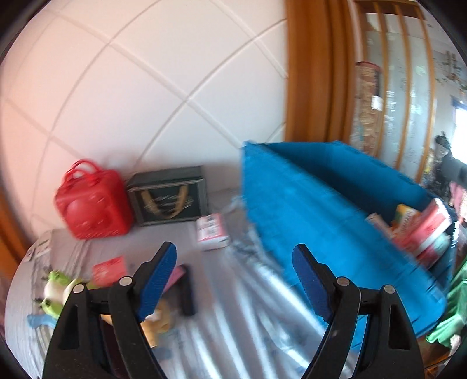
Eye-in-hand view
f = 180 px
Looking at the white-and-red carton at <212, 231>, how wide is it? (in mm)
About 87 millimeters
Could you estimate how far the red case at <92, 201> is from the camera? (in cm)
About 42.7 centimeters
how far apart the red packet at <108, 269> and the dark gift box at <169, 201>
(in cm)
About 30.5 centimeters
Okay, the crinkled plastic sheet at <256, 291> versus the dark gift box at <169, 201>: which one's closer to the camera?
The crinkled plastic sheet
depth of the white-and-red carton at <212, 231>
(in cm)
About 52.0 centimeters
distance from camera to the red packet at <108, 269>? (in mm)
About 375 millimeters
